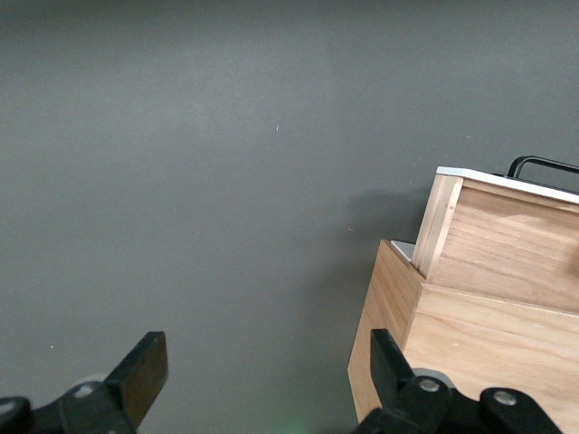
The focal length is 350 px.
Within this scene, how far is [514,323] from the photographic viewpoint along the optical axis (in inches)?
15.31

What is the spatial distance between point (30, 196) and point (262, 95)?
1.412 feet

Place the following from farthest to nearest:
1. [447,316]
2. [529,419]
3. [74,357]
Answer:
[74,357] → [447,316] → [529,419]

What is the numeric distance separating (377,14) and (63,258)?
0.66m

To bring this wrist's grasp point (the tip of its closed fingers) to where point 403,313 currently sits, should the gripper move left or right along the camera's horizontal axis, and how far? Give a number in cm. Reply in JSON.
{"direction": "right", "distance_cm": 14.6}

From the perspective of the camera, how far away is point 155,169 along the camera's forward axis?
0.58 m

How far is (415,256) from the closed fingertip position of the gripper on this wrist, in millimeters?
348

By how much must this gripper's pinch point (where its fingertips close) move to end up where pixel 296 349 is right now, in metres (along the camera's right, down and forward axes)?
(0.018, 0.174, 0.478)

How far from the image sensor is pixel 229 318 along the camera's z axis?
63.2cm

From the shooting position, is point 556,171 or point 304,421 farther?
point 304,421

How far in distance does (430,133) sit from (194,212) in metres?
0.41

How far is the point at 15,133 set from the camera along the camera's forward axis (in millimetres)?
569

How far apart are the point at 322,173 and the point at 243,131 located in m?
0.14

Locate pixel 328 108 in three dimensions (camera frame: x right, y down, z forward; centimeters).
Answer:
(5.8, -17.7, 55.4)

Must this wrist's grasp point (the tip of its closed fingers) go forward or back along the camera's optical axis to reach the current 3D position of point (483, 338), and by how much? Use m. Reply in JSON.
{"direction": "forward", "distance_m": 0.229}

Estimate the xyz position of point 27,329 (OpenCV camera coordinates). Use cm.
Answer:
(-49.0, 20.1, 64.3)

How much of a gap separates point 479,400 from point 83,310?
2.280ft

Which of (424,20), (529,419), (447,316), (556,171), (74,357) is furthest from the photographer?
(74,357)

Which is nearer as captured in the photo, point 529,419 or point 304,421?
point 529,419

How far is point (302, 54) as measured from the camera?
1.763 feet

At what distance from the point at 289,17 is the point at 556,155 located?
481mm

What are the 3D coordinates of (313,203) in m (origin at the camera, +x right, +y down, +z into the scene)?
(0.035, -0.028, 0.586)

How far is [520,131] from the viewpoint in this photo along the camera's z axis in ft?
1.83

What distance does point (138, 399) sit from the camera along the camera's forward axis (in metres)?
0.12

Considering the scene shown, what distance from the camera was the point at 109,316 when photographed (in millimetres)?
635

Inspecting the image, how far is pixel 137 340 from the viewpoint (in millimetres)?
644

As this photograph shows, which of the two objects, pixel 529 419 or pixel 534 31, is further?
pixel 534 31
